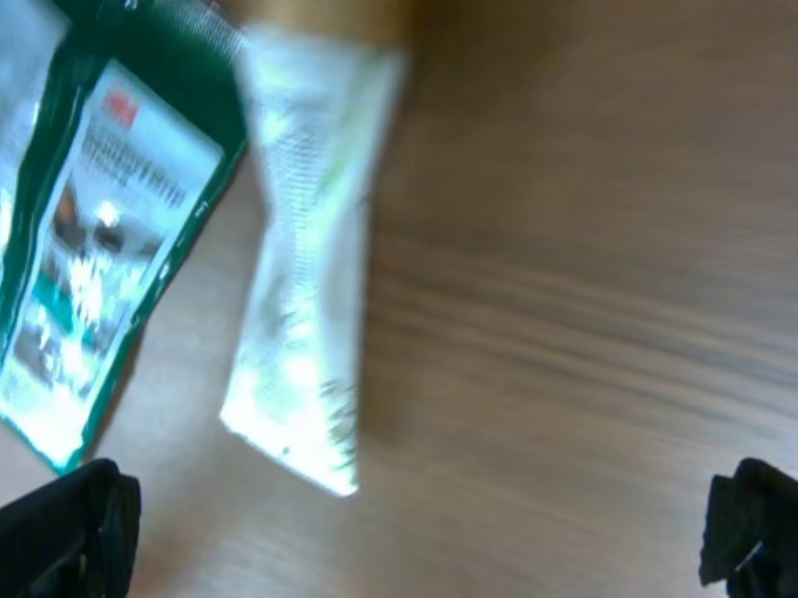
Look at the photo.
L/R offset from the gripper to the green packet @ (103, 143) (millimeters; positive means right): -126
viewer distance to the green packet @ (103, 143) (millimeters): 232
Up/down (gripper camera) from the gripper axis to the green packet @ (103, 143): up
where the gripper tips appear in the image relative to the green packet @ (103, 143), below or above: below
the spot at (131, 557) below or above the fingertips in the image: below
